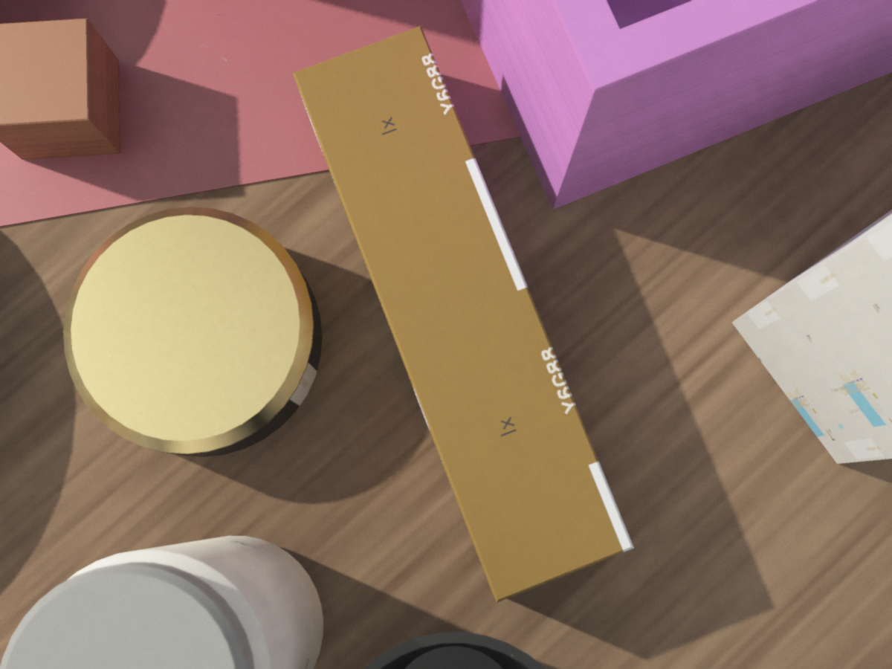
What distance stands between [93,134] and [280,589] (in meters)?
0.179

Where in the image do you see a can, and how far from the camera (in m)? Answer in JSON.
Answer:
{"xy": [192, 333], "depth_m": 0.363}

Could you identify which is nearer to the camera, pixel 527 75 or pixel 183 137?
pixel 527 75

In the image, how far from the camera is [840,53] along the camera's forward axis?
355 mm

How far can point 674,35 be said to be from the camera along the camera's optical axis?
0.289m

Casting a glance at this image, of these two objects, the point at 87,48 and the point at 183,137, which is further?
the point at 183,137

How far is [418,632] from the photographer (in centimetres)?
38.2

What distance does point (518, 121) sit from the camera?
40.2cm

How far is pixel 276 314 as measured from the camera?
1.194ft

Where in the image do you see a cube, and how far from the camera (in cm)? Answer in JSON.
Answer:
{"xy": [58, 90], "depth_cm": 37.3}

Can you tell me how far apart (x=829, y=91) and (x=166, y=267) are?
24.9 centimetres

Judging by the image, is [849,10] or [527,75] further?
[527,75]

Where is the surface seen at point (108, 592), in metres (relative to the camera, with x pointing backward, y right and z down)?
(-0.250, -0.078, 0.060)

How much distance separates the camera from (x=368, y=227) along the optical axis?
36.3 cm

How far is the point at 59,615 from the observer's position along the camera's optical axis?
0.249 metres

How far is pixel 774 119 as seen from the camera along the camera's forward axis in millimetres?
410

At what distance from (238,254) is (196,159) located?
0.061 metres

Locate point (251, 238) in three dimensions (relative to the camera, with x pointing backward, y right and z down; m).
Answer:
(-0.368, -0.066, -0.033)

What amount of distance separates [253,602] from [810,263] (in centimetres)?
24.3
